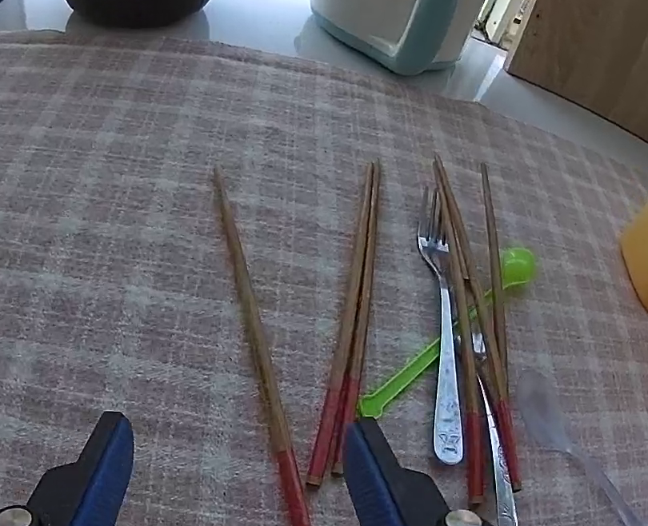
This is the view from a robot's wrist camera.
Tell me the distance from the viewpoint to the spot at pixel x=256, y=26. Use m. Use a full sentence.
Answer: The spot at pixel x=256, y=26 sits 0.435 meters from the camera.
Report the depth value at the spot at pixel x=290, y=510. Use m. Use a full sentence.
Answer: Along the camera's viewing axis, the spot at pixel x=290, y=510 is 0.187 meters out.
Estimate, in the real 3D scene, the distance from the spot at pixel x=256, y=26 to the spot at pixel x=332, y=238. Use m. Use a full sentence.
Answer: The estimated distance from the spot at pixel x=332, y=238 to the spot at pixel x=256, y=26 is 0.266 meters.
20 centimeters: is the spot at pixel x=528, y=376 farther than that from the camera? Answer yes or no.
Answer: Yes
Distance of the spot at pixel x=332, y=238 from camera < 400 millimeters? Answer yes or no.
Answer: Yes
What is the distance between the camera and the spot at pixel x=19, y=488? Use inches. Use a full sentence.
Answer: In camera coordinates, the spot at pixel x=19, y=488 has a depth of 6.3 inches.
